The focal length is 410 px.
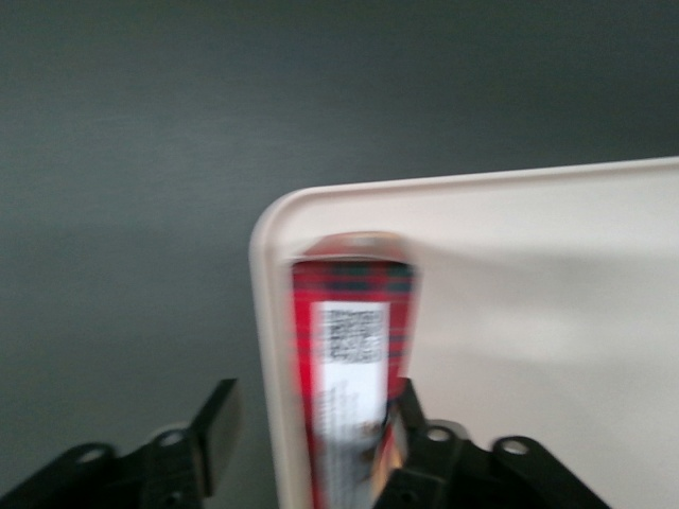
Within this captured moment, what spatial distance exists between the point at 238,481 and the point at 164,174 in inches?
7.38

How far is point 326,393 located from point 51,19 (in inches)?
9.83

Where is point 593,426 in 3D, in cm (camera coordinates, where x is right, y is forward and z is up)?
(13.7, 22.3, -9.1)

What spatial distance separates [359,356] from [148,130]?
18.2 centimetres

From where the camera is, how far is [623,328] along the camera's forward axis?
216 mm

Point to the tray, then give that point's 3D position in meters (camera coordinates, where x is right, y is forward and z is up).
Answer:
(529, 298), at (0.099, 0.218, -0.020)

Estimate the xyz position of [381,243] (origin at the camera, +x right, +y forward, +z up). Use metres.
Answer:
(0.021, 0.220, 0.009)

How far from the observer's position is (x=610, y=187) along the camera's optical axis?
0.208 meters

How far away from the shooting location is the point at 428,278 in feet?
0.725

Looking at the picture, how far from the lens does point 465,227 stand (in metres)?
0.216

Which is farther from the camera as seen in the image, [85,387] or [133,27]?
[85,387]

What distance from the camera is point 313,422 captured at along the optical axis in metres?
0.134

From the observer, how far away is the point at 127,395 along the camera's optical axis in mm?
247

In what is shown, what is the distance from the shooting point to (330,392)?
13.0 centimetres

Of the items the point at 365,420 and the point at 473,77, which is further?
the point at 473,77

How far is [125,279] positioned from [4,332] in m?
0.086

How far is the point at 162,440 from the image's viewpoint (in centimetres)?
11.1

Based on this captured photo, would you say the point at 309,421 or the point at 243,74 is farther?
the point at 243,74

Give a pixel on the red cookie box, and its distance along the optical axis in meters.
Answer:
(350,362), 0.128 meters
